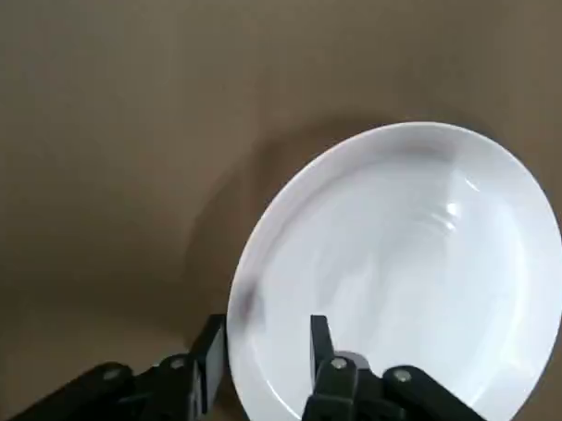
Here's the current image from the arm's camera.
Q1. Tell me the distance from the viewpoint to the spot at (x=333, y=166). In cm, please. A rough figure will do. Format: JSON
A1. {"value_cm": 16}

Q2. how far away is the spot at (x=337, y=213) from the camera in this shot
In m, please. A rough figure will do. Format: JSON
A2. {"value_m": 0.17}

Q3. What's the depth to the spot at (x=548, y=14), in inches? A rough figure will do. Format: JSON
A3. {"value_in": 8}

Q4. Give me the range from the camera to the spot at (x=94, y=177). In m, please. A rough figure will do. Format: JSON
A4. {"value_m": 0.15}

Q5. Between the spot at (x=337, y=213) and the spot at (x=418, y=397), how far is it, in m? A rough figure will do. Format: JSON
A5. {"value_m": 0.09}

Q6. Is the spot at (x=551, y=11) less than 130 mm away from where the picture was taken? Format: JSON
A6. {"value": false}

